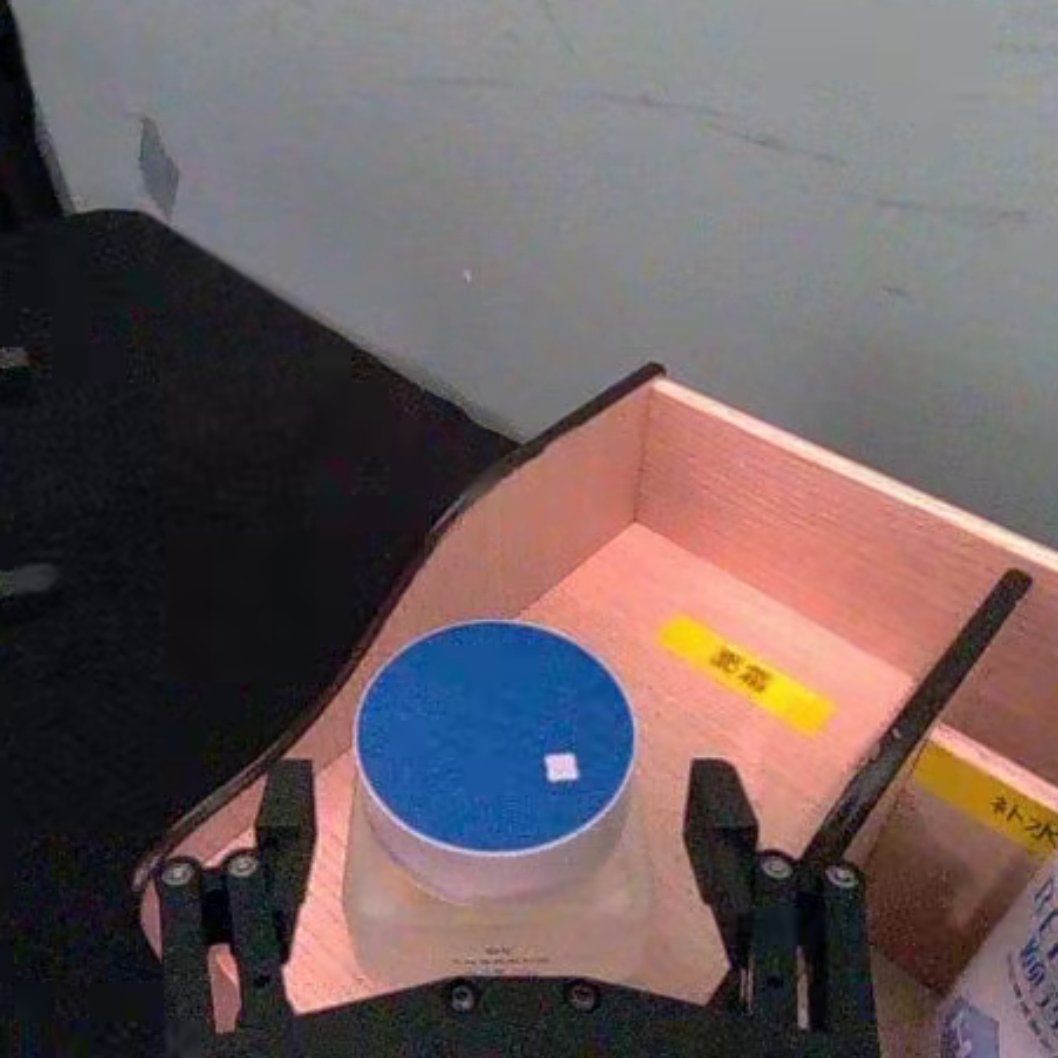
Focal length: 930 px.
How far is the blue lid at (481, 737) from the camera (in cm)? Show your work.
True size ≈ 4.9 cm
Edges: (357, 737), (632, 737)
Size in the image = 632 - 357 = 275 px
Distance from the camera = focal length × true size / size in the image = 930 × 4.9 / 275 = 16.6 cm
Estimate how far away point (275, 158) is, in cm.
53.6
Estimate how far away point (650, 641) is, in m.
0.261
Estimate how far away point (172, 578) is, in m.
0.407
